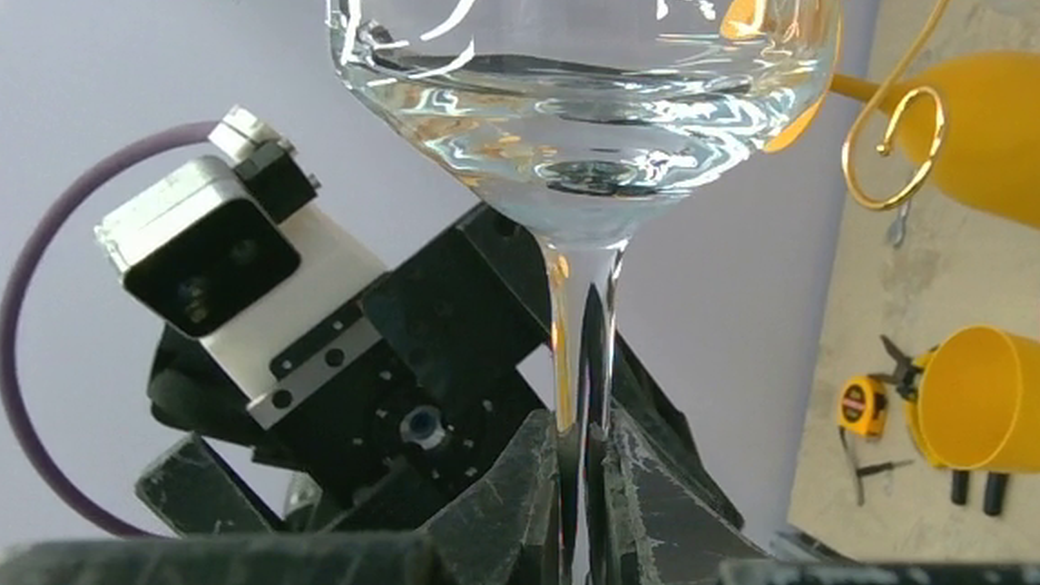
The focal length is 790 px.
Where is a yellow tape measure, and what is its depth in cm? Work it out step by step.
Position in the image: (859, 407)
Opposite edges: (860, 437), (866, 375)
Apparent size = sqrt((866 - 860)^2 + (437 - 375)^2) = 62 px
Real size ≈ 6.2 cm
Depth = focal length * real size / apparent size = 790 * 6.2 / 62 = 79.0 cm
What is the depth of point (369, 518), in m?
0.25
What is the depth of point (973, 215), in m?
0.72
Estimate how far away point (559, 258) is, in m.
0.11
